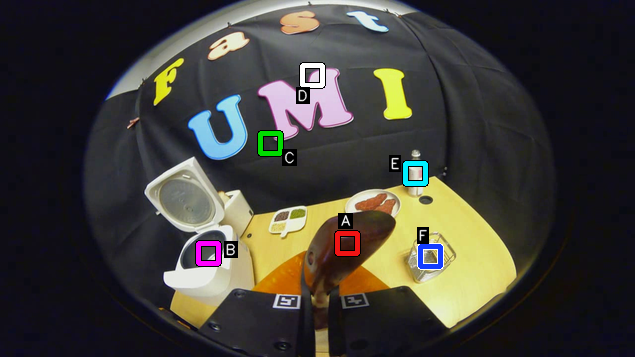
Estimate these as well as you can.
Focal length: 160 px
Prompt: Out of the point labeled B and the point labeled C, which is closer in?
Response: The point labeled B

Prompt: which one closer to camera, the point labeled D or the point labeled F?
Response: The point labeled F

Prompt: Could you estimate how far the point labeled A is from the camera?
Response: 6 cm

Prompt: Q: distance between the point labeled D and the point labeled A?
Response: 72 cm

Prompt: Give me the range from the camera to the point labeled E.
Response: 49 cm

